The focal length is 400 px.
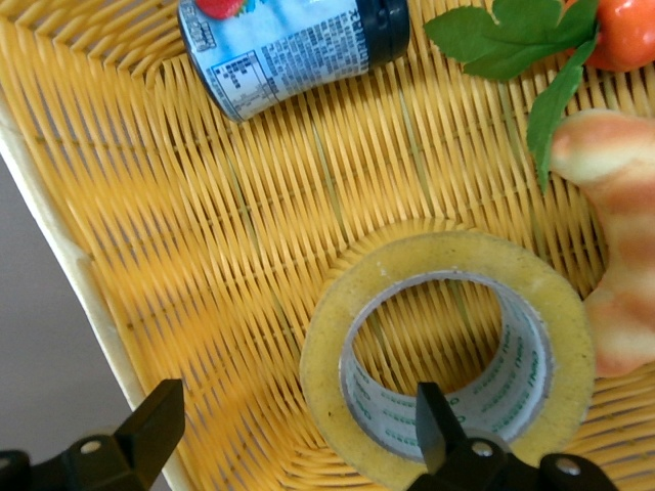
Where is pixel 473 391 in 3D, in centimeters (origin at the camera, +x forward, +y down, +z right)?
(19.4, 7.1, 7.0)

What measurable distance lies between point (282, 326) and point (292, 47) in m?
0.132

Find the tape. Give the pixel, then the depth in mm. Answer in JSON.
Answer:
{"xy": [450, 256], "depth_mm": 143}

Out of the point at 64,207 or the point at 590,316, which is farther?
the point at 590,316

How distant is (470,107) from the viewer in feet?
0.589

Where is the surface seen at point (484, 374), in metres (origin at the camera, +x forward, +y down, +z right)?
(0.196, 0.064, 0.077)

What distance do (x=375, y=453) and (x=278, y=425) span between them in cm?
7.1

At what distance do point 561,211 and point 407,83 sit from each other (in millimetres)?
93

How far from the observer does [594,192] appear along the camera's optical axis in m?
0.166

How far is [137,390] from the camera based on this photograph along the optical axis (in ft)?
0.512

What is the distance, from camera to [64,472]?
98mm

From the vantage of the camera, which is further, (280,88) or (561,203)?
(561,203)

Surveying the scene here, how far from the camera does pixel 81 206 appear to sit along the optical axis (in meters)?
0.154

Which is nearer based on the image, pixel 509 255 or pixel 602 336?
pixel 509 255

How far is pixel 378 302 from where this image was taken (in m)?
0.153

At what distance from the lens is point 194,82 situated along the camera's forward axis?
186 millimetres

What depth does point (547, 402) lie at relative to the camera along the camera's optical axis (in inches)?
5.99

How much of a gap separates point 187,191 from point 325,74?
0.091 metres
